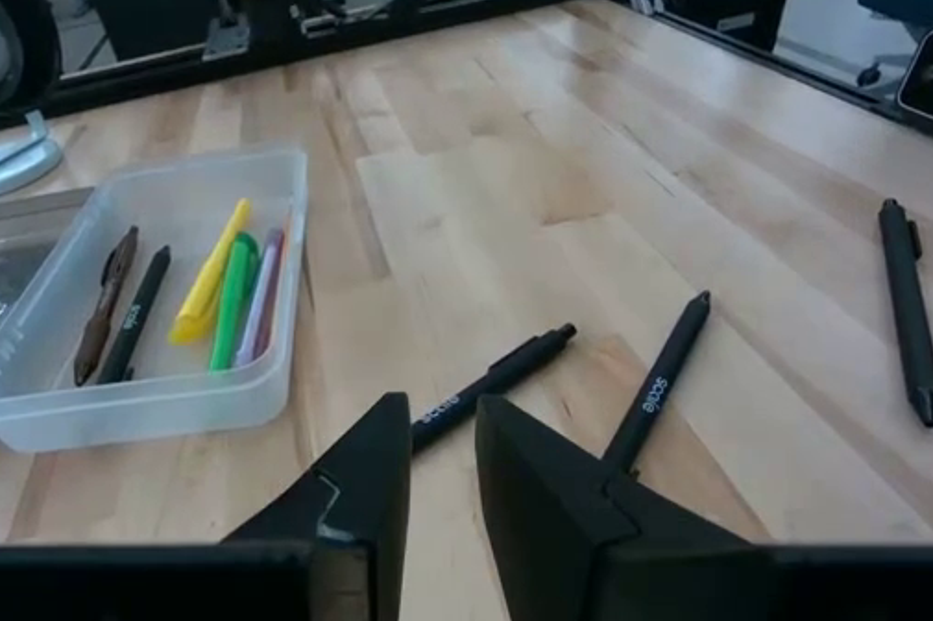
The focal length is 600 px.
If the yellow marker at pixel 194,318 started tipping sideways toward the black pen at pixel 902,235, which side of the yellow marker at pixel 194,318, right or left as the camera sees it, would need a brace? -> right
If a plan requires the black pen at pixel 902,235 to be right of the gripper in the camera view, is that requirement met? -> yes
